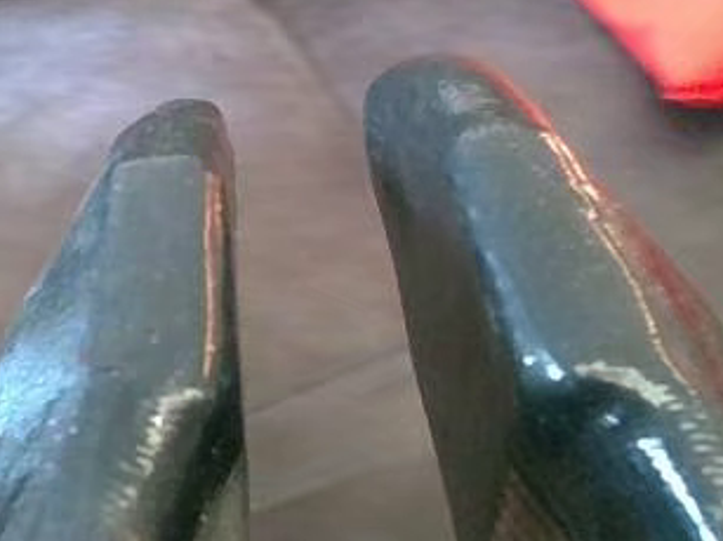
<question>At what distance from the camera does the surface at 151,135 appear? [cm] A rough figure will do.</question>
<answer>Around 8 cm</answer>
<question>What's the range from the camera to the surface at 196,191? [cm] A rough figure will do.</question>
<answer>Around 7 cm</answer>
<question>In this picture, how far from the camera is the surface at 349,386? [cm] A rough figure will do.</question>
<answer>Around 44 cm</answer>
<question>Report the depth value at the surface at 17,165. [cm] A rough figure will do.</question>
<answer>Around 46 cm</answer>
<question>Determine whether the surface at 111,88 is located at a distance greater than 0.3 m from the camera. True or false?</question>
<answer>True</answer>
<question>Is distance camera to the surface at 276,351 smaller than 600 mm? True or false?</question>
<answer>True</answer>
